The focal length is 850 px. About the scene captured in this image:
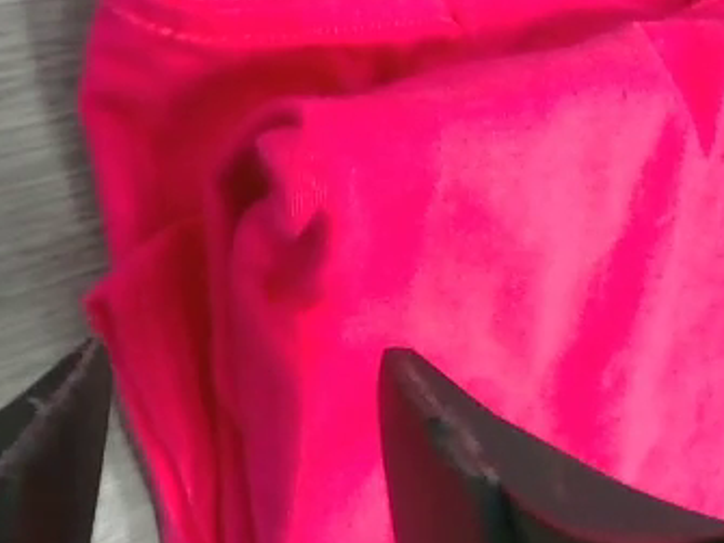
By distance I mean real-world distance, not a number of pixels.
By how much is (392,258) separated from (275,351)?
0.098ft

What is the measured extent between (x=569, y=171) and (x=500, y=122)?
0.083ft

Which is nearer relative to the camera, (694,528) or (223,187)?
(694,528)

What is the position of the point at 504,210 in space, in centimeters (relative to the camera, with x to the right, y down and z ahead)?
(3.0, -1.3, 18.6)

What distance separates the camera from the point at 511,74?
184 mm

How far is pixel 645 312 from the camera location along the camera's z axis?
225 millimetres

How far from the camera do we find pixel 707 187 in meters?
0.23

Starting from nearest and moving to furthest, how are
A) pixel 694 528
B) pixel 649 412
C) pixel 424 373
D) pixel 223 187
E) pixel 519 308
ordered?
pixel 694 528
pixel 424 373
pixel 223 187
pixel 519 308
pixel 649 412

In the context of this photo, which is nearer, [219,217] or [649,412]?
[219,217]

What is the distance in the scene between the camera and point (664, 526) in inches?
2.94

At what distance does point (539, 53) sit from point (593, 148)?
25mm

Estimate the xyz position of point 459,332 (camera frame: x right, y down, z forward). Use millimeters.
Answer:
(21, 13, 192)

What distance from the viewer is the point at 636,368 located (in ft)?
0.75

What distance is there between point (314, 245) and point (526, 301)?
0.07 metres

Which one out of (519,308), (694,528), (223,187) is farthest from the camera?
(519,308)

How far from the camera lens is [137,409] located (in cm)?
16.8

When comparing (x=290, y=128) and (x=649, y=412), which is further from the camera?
(x=649, y=412)

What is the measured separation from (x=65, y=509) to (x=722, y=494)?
21.6cm

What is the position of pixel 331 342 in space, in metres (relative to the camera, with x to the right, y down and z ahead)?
(-0.006, 0.014, 0.164)

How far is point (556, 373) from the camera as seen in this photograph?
0.22m

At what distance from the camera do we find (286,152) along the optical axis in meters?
0.14

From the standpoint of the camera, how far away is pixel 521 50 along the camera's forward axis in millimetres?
206
